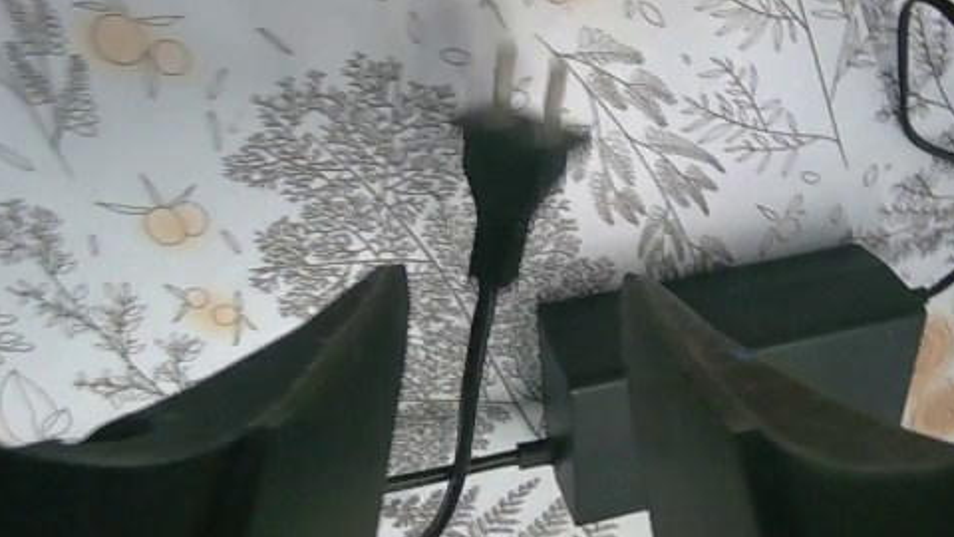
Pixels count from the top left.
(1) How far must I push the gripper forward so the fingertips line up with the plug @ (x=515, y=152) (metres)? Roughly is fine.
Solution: 0.05 meters
